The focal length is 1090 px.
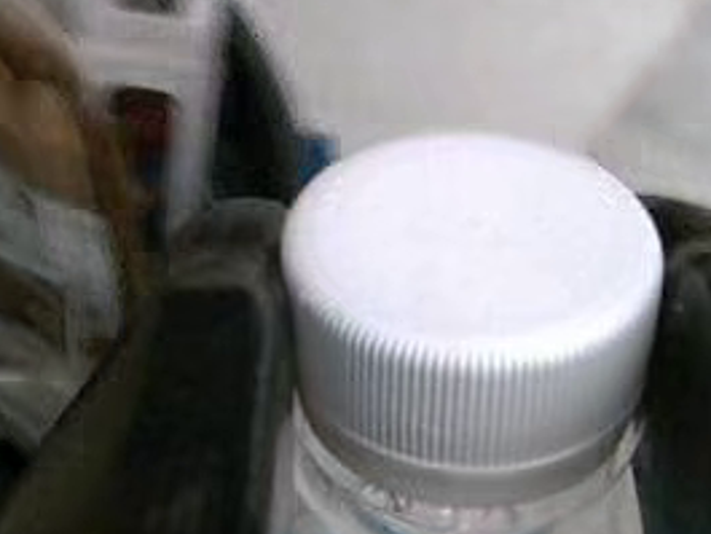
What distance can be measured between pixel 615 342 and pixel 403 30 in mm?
650

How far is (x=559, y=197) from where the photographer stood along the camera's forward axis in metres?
0.090

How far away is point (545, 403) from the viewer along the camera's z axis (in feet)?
0.256

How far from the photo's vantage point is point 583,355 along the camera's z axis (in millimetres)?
77

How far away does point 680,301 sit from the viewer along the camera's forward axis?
3.17 inches

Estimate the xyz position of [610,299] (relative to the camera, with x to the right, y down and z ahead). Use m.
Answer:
(0.018, 0.002, 0.080)

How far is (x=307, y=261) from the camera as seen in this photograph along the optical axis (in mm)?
82

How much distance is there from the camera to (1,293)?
0.593m

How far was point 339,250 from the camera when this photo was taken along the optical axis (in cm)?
8.3

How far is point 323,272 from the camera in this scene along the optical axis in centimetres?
8.1

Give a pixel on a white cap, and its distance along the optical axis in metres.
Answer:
(473,275), 0.081 metres

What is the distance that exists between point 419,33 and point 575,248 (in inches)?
25.27

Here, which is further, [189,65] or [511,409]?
[189,65]

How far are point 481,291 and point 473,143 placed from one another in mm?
20

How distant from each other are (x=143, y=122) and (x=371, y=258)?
398 millimetres

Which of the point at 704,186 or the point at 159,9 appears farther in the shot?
the point at 704,186

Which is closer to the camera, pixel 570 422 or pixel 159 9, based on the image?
pixel 570 422

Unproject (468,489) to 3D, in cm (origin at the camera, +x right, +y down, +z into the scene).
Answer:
(0.8, 1.6, 8.2)
